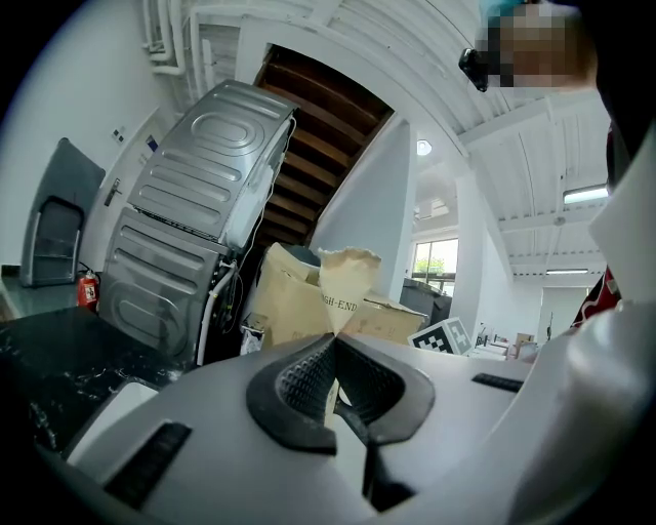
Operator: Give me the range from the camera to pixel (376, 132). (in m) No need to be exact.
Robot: 1.3
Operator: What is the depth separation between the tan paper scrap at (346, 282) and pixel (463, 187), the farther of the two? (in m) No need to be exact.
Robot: 1.2
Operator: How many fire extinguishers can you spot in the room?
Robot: Just one
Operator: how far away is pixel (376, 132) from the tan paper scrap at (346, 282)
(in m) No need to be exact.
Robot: 1.8
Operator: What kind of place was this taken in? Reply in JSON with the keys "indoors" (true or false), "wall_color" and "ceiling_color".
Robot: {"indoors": true, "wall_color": "white", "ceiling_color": "white"}
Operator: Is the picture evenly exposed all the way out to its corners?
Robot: No, the corners fade to black while the middle of the picture is bright.
